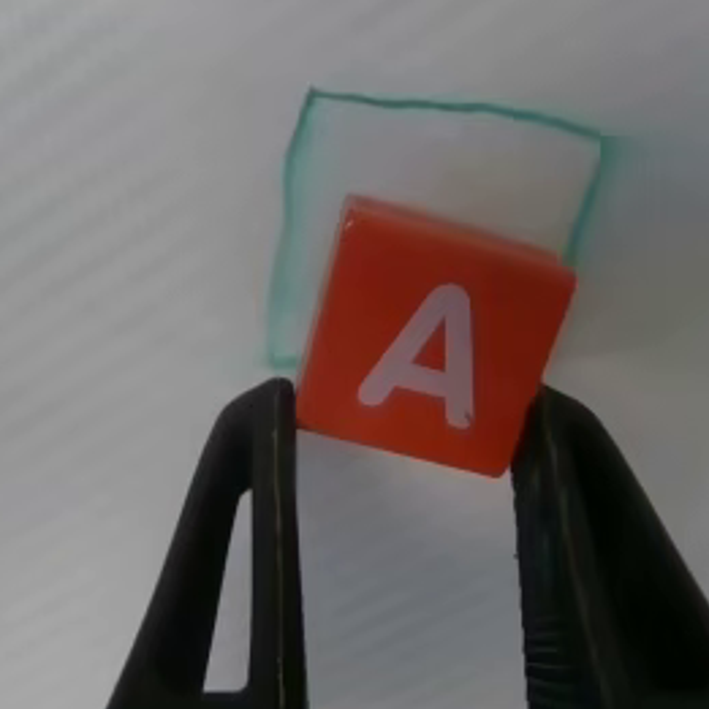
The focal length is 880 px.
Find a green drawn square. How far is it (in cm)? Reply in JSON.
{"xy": [281, 292], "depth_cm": 12.9}
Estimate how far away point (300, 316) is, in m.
0.130
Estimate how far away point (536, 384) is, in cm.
11.3
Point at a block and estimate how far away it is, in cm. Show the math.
Position in the image: (444, 300)
Edges: (406, 452), (464, 225)
Size in pixels = √((464 - 406)² + (452 - 225)²) = 234 px
Actual size ≈ 3.0 cm
Depth = focal length · actual size / size in pixels = 880 · 3.0 / 234 = 11.3 cm
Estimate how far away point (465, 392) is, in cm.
11.3
